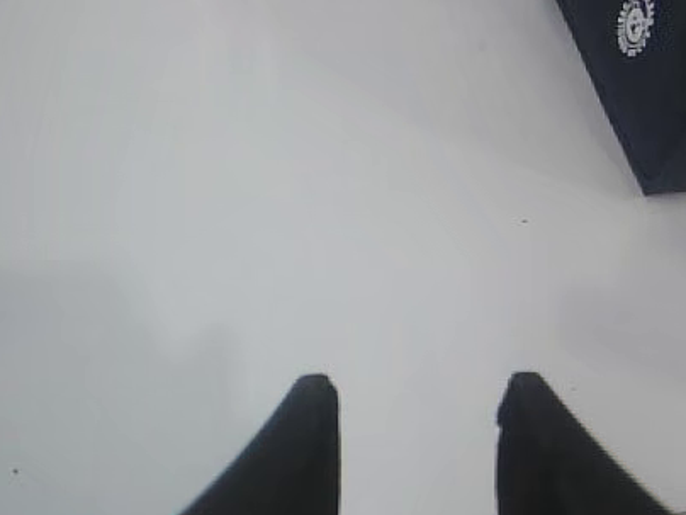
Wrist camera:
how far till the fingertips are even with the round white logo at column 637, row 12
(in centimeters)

34.5 cm

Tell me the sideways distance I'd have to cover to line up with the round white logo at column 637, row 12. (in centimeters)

11.8 cm to the right

